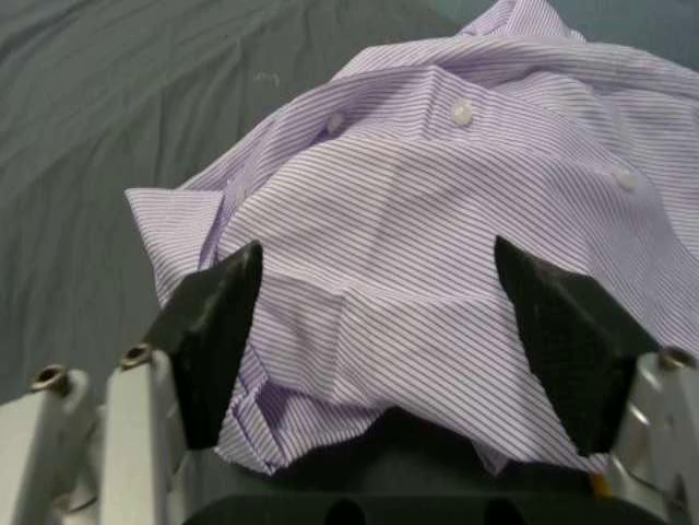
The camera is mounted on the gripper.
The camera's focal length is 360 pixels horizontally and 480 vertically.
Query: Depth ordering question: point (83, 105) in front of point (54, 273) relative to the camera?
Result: nope
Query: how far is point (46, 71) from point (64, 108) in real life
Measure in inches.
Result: 3.2
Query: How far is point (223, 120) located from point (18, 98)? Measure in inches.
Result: 9.9
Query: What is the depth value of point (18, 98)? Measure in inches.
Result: 15.2
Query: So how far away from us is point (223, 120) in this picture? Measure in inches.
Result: 13.2
